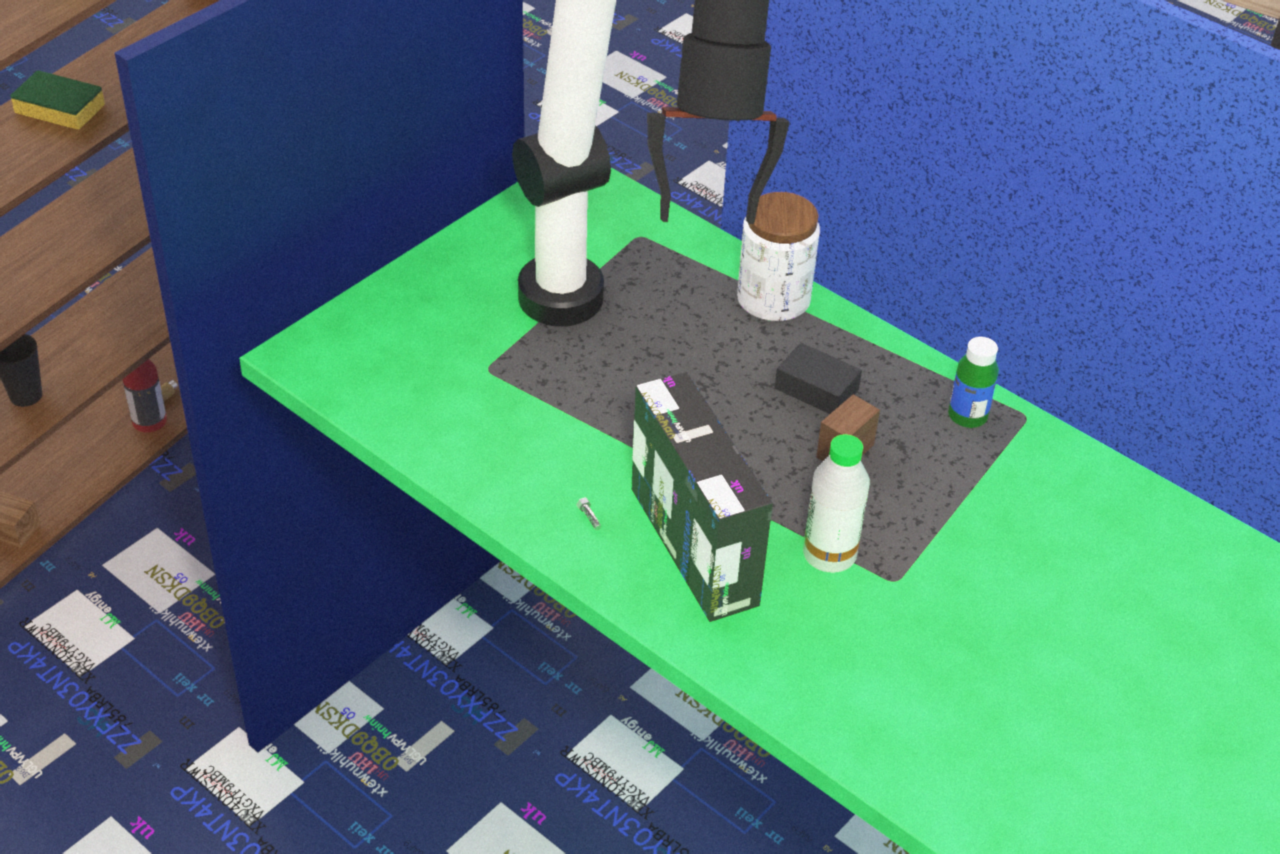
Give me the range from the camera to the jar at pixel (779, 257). 2.01 m
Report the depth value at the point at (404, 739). 2.65 m
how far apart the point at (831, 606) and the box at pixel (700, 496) 0.19 m
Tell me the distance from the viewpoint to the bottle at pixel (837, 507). 1.75 m
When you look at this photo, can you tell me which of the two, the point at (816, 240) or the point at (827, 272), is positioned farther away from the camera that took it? the point at (827, 272)
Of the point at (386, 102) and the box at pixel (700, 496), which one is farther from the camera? the point at (386, 102)
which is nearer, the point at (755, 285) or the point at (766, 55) the point at (766, 55)
